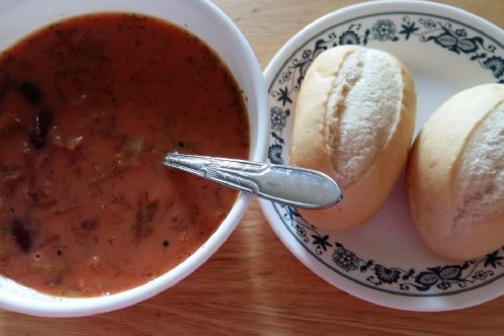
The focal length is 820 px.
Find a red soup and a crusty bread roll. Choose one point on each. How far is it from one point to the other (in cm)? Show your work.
Red soup: at (94, 153), depth ≈ 41.5 cm
Crusty bread roll: at (354, 129), depth ≈ 42.3 cm
Offset in the image plane ≈ 13.3 cm
Depth offset = 42.3 - 41.5 = 0.8 cm
Distance = √(offset in the image plane² + depth offset²) = √(13.3² + 0.8²) = 13.3 cm
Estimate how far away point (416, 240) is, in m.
0.438
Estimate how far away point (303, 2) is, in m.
0.494
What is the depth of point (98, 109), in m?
0.425
